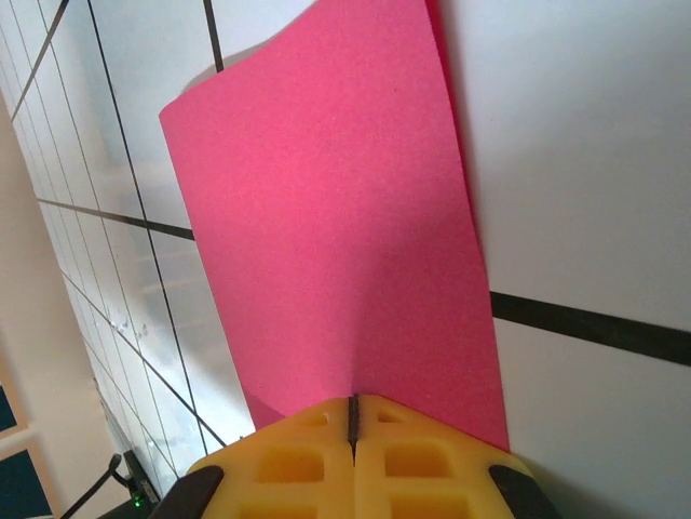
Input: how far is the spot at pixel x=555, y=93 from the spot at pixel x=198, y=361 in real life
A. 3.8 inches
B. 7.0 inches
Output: B. 7.0 inches
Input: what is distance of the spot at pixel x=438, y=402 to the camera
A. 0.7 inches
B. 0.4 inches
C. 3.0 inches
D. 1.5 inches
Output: C. 3.0 inches
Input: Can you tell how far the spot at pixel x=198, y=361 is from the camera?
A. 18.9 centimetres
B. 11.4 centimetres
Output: A. 18.9 centimetres
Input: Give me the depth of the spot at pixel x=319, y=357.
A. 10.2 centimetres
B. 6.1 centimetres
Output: A. 10.2 centimetres
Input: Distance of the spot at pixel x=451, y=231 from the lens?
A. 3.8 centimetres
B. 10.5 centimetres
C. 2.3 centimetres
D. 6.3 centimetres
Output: D. 6.3 centimetres
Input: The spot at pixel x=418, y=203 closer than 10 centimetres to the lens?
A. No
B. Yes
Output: B. Yes
